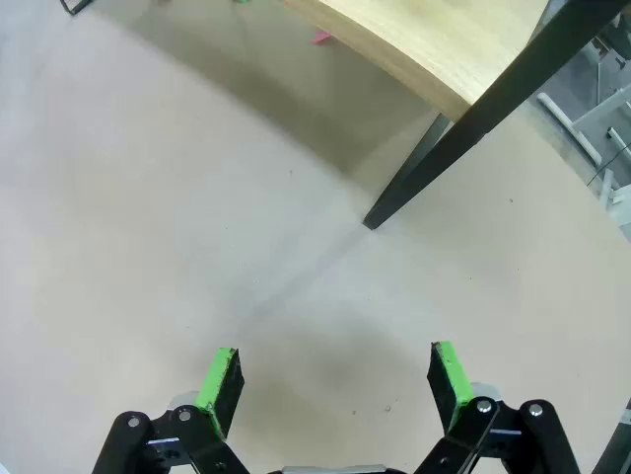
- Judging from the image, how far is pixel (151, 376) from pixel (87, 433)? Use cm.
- 8.3 centimetres
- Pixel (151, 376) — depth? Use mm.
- 230 millimetres
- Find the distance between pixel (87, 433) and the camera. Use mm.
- 215 millimetres
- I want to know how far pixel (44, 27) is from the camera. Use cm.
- 26.4 centimetres
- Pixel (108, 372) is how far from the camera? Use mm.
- 226 millimetres
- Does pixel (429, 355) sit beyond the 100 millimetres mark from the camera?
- Yes
